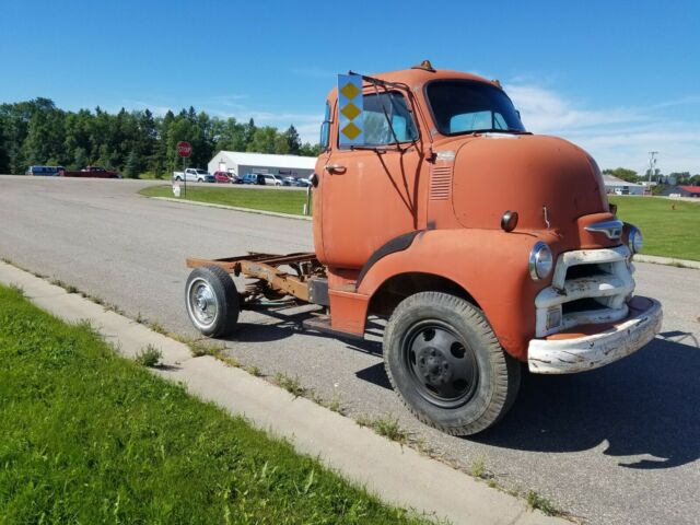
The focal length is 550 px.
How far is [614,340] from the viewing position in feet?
11.1

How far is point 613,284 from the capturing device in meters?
3.81

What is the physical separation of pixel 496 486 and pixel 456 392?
722 millimetres

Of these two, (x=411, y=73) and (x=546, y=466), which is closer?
(x=546, y=466)

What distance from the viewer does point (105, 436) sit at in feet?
10.8

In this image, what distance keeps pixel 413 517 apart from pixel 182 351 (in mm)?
3230

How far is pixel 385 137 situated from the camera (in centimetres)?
454

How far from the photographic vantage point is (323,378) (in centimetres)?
477

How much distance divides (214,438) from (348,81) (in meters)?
2.59

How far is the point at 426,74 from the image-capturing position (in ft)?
14.8

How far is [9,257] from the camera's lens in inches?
400

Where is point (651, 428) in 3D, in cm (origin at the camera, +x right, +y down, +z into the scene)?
(214, 118, 390)

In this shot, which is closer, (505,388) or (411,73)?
(505,388)

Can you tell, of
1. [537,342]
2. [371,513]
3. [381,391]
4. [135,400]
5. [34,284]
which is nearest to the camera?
[371,513]

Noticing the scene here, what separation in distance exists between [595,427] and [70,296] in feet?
21.1

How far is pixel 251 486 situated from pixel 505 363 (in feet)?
5.51

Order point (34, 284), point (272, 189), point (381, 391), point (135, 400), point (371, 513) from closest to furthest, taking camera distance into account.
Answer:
1. point (371, 513)
2. point (135, 400)
3. point (381, 391)
4. point (34, 284)
5. point (272, 189)

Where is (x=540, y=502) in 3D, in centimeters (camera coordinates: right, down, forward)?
(103, 129, 296)

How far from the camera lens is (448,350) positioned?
3.71 meters

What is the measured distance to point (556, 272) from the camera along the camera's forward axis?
349 centimetres

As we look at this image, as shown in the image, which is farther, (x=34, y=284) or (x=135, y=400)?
(x=34, y=284)

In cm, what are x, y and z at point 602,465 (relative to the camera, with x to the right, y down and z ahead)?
(157, 126, 342)

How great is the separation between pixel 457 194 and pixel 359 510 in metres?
2.21
